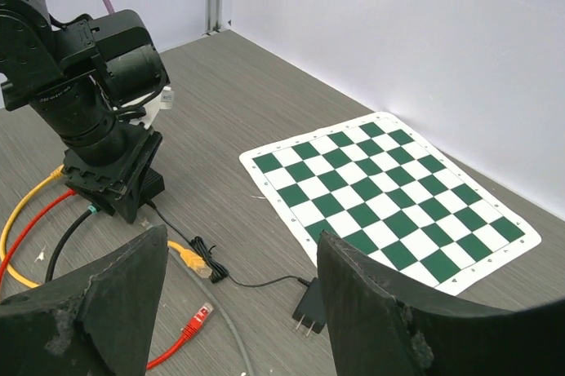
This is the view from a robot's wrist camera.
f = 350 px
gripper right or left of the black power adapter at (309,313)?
left
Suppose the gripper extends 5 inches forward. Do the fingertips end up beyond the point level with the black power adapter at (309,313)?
yes
